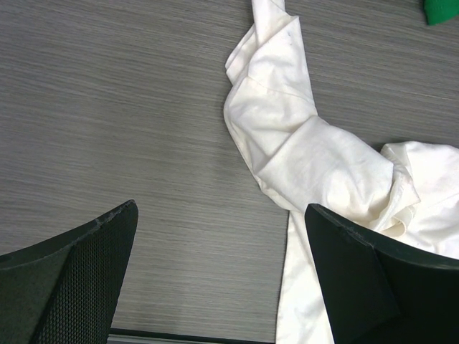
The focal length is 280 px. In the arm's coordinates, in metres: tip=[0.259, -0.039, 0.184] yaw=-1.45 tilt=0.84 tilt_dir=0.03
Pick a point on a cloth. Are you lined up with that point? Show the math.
Cloth: at (399, 193)
Spot straight below the gripper: (210, 183)
Offset right in the image ≈ 0.185 m
Offset up in the image ≈ -0.006 m
Image right, in the arm's axes = (cos(yaw), sin(yaw)) = (cos(-1.45), sin(-1.45)) = (0.121, -0.993)
Image up, in the arm's axes = (-sin(yaw), cos(yaw)) = (0.993, 0.121)
Move = offset right · image right + offset up · image up = 0.185 · (0.121, -0.993) + (-0.006) · (0.993, 0.121) = (0.016, -0.184) m
Target = tip + move = (0.259, -0.039) + (0.016, -0.184) = (0.275, -0.223) m
Length of the move = √(0.016² + (-0.184)²) = 0.185 m
Lined up (within 0.02 m)? 0.185 ≥ 0.02, so no
